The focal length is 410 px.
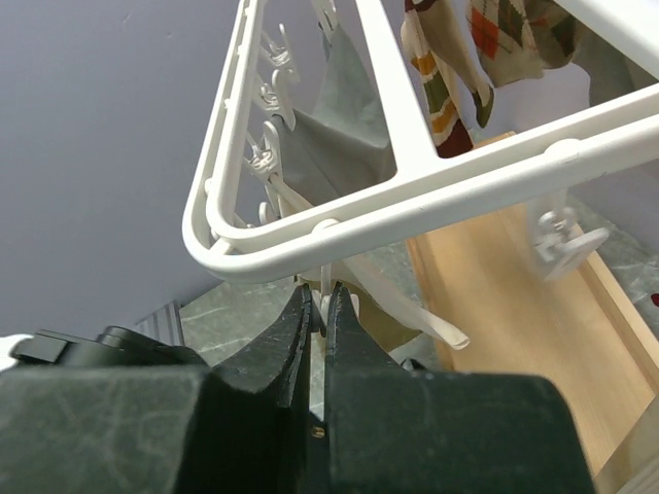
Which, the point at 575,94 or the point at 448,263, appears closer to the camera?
the point at 575,94

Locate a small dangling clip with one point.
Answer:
(325, 303)

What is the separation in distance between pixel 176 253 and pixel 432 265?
46.6 centimetres

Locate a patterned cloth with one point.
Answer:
(443, 62)

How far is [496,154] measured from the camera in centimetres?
12.0

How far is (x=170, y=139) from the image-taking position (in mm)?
620

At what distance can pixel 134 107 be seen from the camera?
575 millimetres

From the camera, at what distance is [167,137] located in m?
0.62

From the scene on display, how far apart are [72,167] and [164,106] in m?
0.17

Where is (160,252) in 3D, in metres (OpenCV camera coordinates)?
(-0.325, 0.014, 0.739)

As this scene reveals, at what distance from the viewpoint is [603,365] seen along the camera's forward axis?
48.7 centimetres

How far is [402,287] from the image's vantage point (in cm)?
66.1

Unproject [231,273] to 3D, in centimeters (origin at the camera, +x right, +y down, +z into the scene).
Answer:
(-3.6, 0.9, 13.5)

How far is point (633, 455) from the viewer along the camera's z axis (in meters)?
0.21

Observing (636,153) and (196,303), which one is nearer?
(636,153)

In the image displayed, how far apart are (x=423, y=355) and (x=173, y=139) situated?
497mm

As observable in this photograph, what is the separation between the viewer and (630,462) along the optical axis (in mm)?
222

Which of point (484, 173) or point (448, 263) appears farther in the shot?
point (448, 263)
